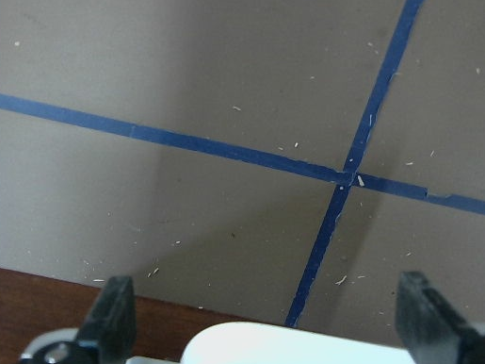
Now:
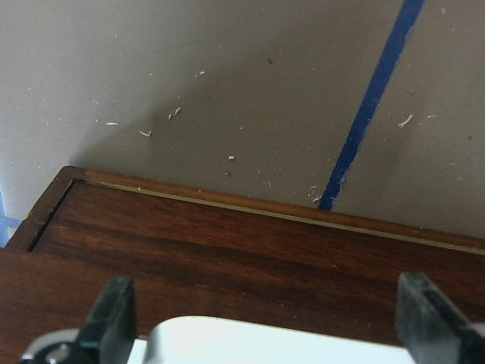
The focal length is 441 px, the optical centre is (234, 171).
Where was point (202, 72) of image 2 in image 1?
[178, 241]
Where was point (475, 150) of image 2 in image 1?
hidden
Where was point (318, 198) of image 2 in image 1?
hidden
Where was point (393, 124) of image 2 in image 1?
[332, 282]
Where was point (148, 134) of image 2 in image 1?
hidden
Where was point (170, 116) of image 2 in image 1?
[150, 274]
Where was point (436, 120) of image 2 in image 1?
[365, 280]
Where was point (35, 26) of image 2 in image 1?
[42, 206]
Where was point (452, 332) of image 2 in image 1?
on the gripper
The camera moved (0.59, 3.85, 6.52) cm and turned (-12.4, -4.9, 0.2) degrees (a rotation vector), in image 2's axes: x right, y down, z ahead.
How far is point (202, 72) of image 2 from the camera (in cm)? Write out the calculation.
Match in image 1: (178, 241)
Lens distortion: small
Corrected for the turn = (178, 241) rotated by (12.4, 4.9, -0.2) degrees = (217, 145)
Parallax in y = 145 − 72 = 73 px
Pixels from centre = 145 − 171 = -26 px
Depth = (focal length × move down − pixels from centre × move ahead) ÷ parallax = (441 × 3.85 − (-26) × 6.52) ÷ 73 = (1697.85 − (-169.52)) ÷ 73 = 1867.37 ÷ 73 = 25.6 cm
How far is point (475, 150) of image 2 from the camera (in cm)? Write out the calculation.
Match in image 1: hidden, so can't triangulate
Depth by eye ≈ 26.5 cm
